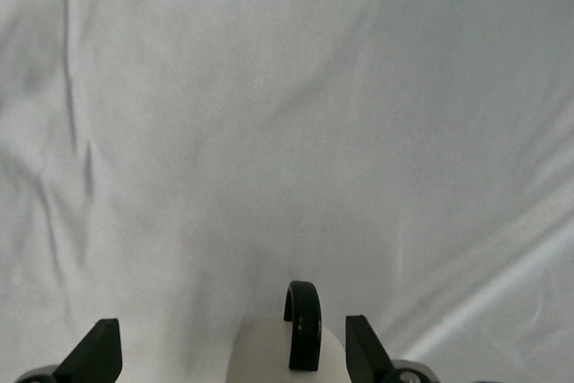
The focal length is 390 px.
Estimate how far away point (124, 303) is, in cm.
27.2
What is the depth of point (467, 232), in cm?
26.2
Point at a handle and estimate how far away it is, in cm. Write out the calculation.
Location: (301, 312)
Endpoints: (302, 282), (302, 370)
Apparent span = 370 - 282 = 88 px
Real span ~ 4.2 cm
Distance from the camera = focal length * real span / apparent span = 390 * 4.2 / 88 = 18.6 cm
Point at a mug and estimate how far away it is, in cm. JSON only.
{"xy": [287, 373], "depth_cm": 18.8}
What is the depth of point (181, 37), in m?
0.246
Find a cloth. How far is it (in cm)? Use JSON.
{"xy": [187, 128], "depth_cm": 25.5}
